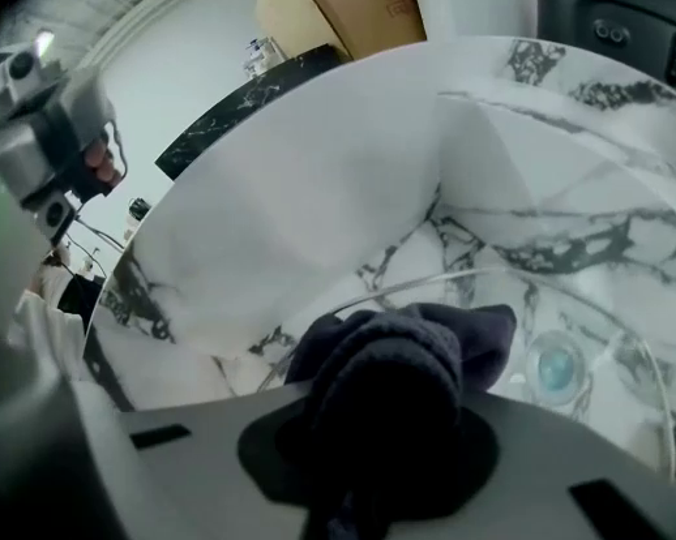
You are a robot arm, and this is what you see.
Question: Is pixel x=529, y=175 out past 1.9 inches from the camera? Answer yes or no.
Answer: Yes

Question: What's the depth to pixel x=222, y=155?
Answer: About 3.8 inches.

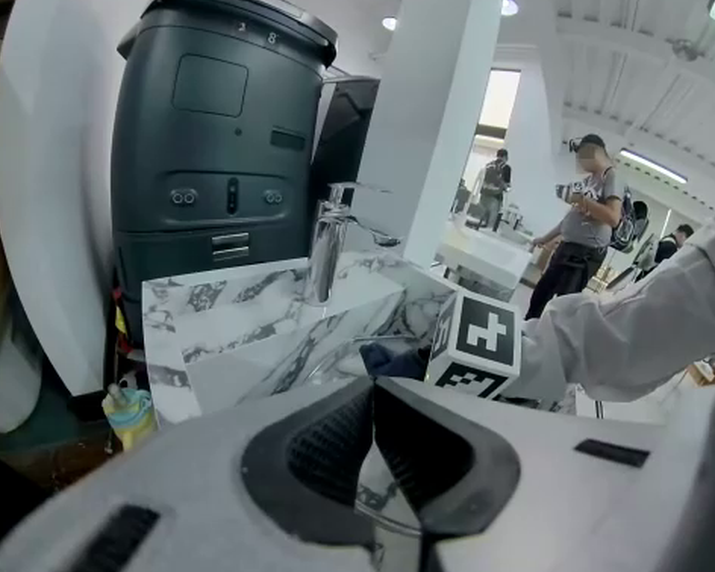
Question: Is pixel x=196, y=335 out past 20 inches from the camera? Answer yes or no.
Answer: No

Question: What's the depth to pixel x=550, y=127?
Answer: About 97.9 inches.

